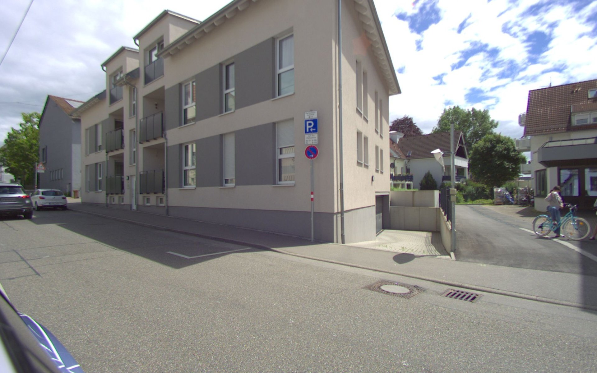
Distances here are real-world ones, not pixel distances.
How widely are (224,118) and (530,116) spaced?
35300 millimetres

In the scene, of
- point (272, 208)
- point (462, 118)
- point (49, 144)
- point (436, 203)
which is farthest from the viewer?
point (462, 118)

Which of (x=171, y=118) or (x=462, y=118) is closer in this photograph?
(x=171, y=118)

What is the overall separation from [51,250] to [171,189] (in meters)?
7.89

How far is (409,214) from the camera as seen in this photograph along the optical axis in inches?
778

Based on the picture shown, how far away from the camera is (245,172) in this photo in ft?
38.2

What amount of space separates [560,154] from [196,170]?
749 inches

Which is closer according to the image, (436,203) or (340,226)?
(340,226)

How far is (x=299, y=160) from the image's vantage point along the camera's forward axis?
32.0 ft

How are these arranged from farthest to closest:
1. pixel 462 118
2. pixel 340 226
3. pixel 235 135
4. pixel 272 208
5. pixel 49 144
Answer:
1. pixel 462 118
2. pixel 49 144
3. pixel 235 135
4. pixel 272 208
5. pixel 340 226

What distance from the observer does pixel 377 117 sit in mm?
16709

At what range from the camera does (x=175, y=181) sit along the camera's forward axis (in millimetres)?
15219

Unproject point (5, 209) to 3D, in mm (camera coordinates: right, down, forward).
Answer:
(-12662, 1030, 13598)

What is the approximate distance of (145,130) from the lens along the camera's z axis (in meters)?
17.5

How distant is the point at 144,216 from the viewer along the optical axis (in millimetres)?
16165

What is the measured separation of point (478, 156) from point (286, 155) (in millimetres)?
40005

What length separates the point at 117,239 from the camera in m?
9.79

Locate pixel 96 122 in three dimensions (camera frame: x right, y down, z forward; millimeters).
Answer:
(-14986, -4679, 23580)

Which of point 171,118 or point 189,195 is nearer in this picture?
point 189,195

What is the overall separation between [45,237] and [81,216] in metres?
8.31

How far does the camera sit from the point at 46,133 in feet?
149

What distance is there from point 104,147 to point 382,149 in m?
19.3

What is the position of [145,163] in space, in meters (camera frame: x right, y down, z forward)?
(-8.62, -1.22, 18.01)
